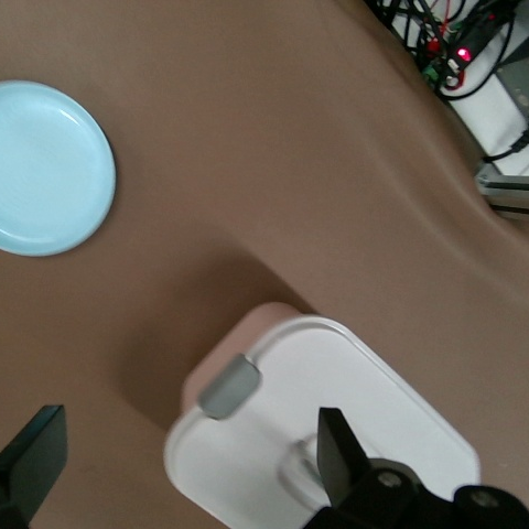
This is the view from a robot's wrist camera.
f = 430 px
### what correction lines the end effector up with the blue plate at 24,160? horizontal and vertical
20.7cm to the left; 15.6cm up

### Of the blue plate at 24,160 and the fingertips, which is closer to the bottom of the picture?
the fingertips

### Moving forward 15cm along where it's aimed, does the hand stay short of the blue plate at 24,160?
yes

